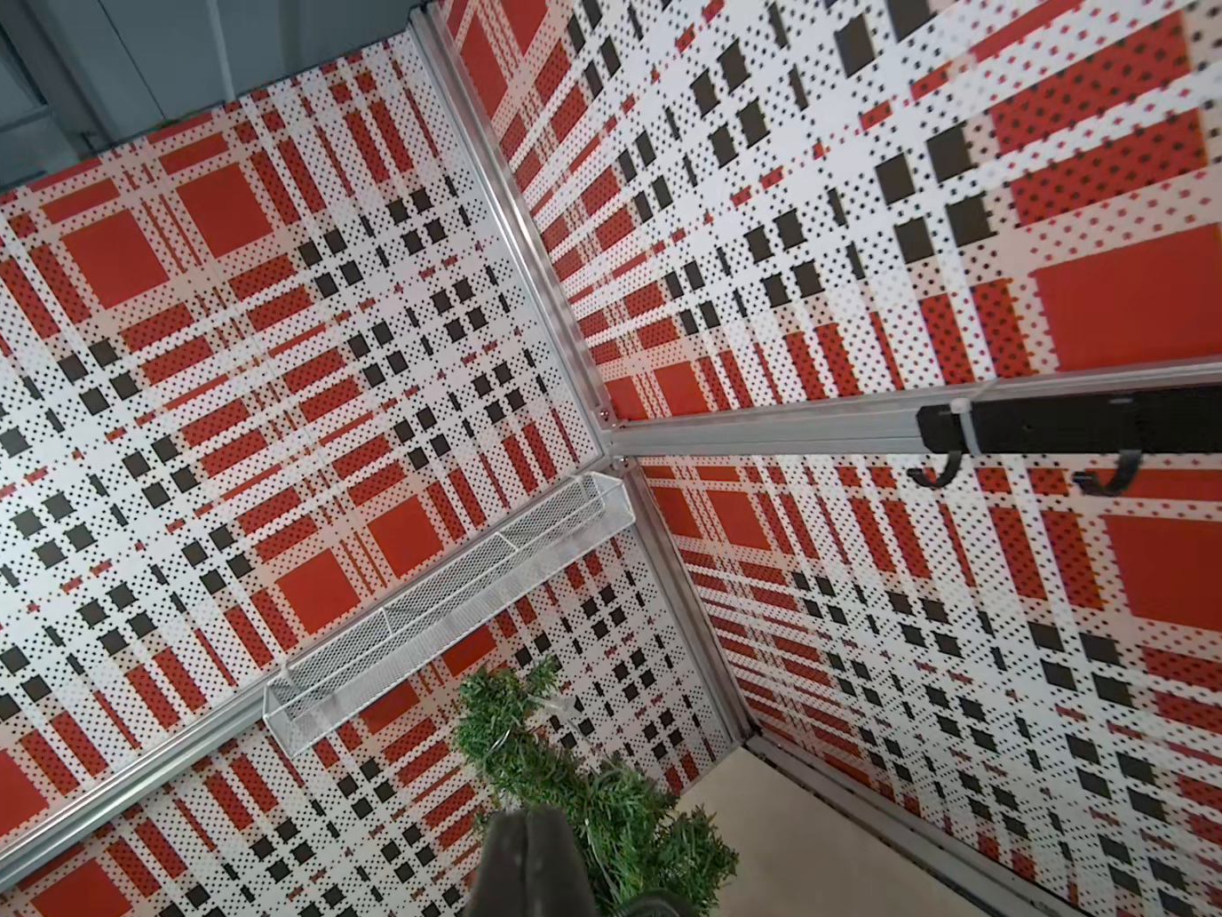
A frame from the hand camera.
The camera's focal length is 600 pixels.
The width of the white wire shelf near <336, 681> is 9 centimetres.
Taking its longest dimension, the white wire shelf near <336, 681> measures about 45 centimetres.
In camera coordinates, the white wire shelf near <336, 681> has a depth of 65 centimetres.
